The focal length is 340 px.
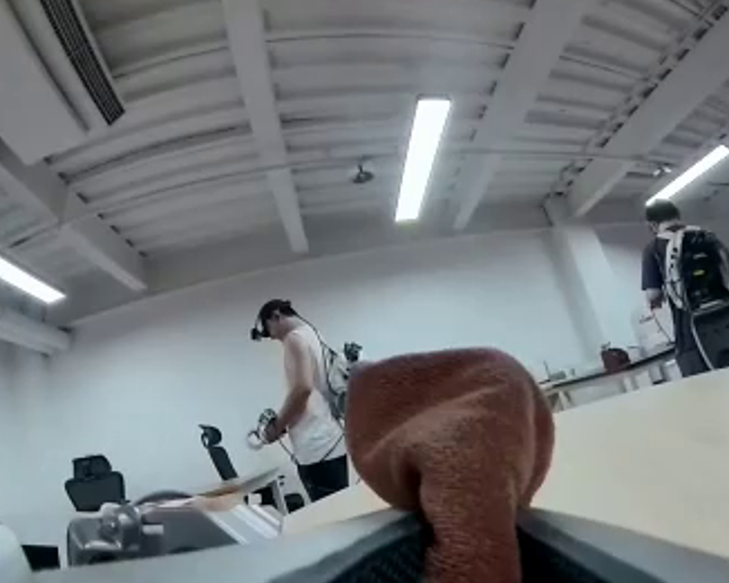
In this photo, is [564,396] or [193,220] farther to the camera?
[193,220]

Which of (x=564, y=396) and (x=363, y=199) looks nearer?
(x=564, y=396)

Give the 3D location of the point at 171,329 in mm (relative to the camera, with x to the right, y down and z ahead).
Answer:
(-2050, 343, 3550)

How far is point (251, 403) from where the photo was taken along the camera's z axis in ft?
10.740

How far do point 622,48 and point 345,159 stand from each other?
2.410 metres

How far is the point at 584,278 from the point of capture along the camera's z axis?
3.352m

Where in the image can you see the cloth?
(457, 438)

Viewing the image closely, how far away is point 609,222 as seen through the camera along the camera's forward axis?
3719 millimetres

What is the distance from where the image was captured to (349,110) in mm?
2499

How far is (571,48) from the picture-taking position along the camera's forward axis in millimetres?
1949

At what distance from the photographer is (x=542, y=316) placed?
3457 mm

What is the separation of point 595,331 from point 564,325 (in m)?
0.383

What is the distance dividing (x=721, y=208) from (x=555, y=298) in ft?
11.842

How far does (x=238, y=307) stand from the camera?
3.596 metres

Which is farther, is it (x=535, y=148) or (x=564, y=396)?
(x=535, y=148)

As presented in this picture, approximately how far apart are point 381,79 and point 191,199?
1.913 meters

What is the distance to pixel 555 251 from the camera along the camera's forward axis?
12.314 feet

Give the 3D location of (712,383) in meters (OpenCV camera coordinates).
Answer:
(0.615, 0.151, 0.381)
